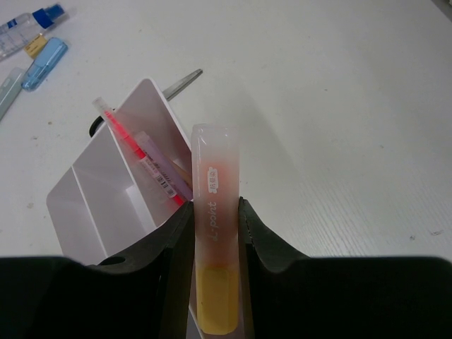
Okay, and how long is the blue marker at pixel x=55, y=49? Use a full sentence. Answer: The span of the blue marker at pixel x=55, y=49 along its longest direction is 84 mm.
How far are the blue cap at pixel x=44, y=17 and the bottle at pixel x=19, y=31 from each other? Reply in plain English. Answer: Straight-line distance, the blue cap at pixel x=44, y=17 to the bottle at pixel x=19, y=31: 40 mm.
